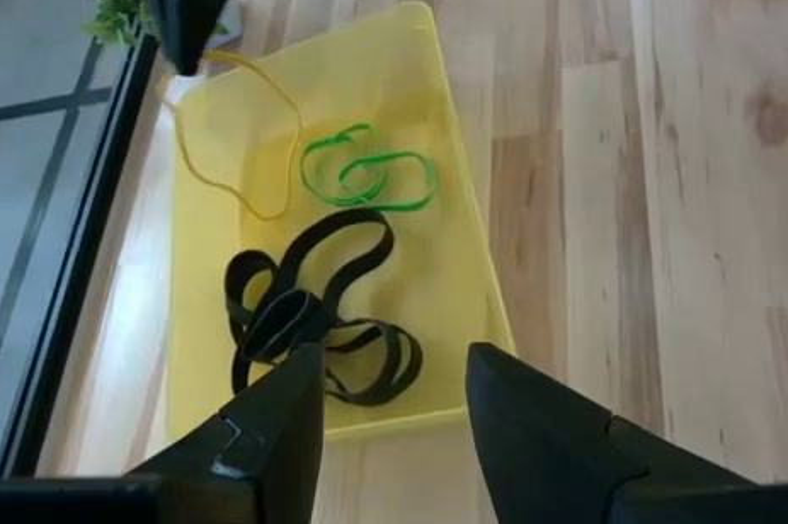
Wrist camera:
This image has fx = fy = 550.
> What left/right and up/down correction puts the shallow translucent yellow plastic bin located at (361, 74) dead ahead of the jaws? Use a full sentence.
In the plane at right angles to the fingers, the tool must move to align with the shallow translucent yellow plastic bin by 0.8 centimetres to the left and 5.8 centimetres up.
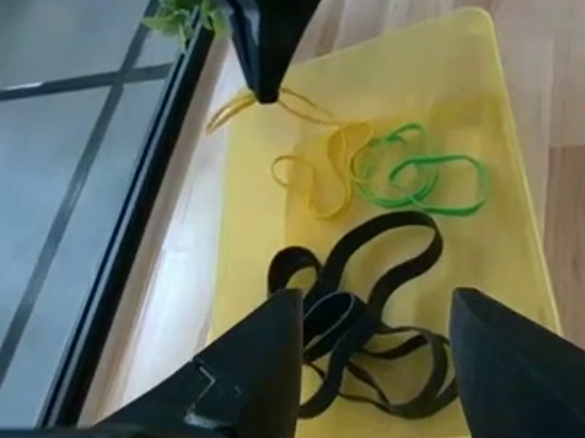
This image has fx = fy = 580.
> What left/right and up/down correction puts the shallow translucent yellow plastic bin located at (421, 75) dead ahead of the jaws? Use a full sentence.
In the plane at right angles to the fingers, the tool must move to align with the shallow translucent yellow plastic bin by 4.8 centimetres to the right and 1.3 centimetres up.
